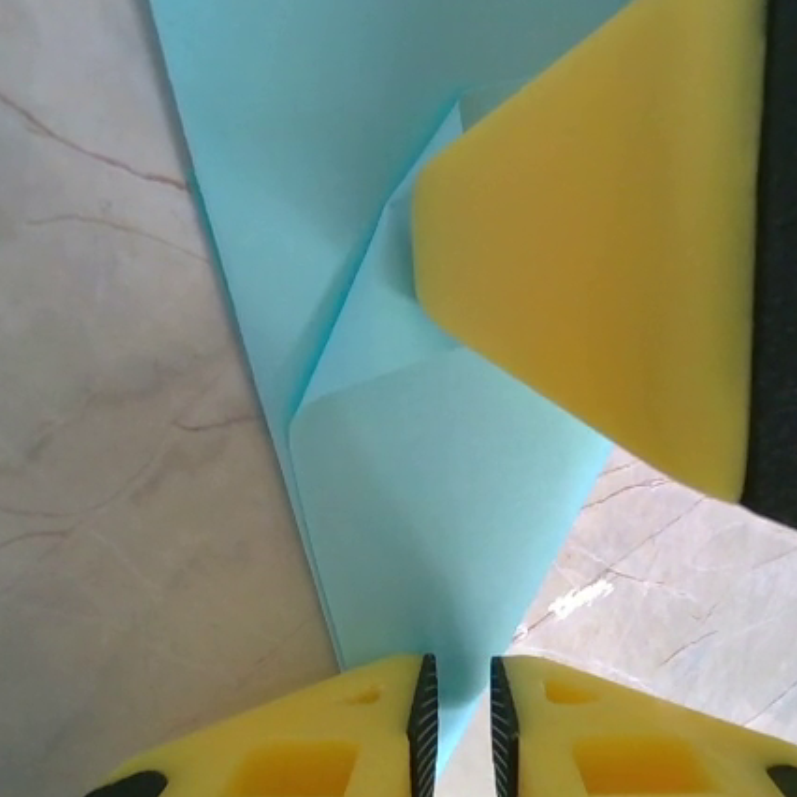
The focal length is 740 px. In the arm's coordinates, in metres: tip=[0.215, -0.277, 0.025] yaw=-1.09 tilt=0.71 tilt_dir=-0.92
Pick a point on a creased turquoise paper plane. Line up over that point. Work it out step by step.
Creased turquoise paper plane: pixel (436, 481)
Where the gripper would land: (422, 658)
Error right in the image ≈ 0.002 m
Error up in the image ≈ 0.026 m
Image right, in the arm's axes = (cos(yaw), sin(yaw)) = (cos(-1.09), sin(-1.09)) = (0.462, -0.887)
Image up, in the arm's axes = (-sin(yaw), cos(yaw)) = (0.887, 0.462)
Move = error right · image right + error up · image up = 0.002 · (0.462, -0.887) + 0.026 · (0.887, 0.462) = (0.024, 0.010) m
Target = tip + move = (0.215, -0.277) + (0.024, 0.010) = (0.239, -0.267) m
Length of the move = √(0.024² + 0.010²) = 0.026 m
Lined up to begin with (within 0.02 m)? 0.026 ≥ 0.02, so no
